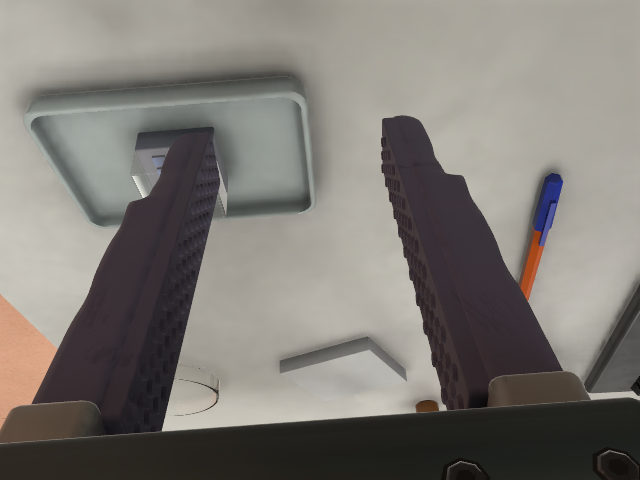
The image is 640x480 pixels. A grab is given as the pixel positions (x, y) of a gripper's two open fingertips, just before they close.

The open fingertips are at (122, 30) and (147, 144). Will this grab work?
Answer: No

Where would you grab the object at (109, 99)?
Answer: [[155, 72], [207, 223]]

